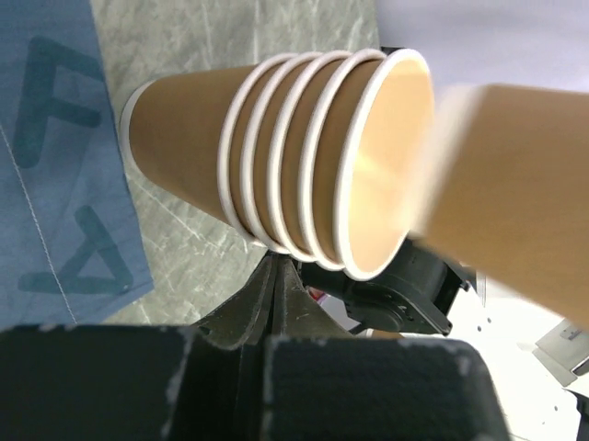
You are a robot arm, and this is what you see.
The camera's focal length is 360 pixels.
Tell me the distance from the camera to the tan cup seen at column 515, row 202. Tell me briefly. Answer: That's 10.8 centimeters.
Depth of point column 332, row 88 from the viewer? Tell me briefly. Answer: Looks like 11.7 centimeters.
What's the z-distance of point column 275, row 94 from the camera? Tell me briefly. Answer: It's about 13.1 centimeters away.
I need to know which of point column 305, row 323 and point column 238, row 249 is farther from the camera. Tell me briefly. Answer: Point column 238, row 249 is farther.
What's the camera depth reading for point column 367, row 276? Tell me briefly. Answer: Its depth is about 14.3 centimeters.
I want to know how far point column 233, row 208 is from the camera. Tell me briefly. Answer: Point column 233, row 208 sits about 14.8 centimeters away.
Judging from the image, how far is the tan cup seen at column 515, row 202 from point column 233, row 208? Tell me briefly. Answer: They're about 10.0 centimeters apart.
